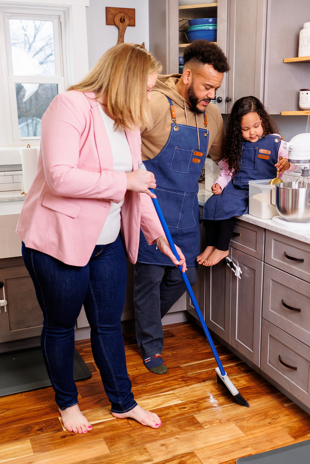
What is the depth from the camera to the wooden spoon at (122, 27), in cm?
298.0
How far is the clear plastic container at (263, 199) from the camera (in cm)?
205.9
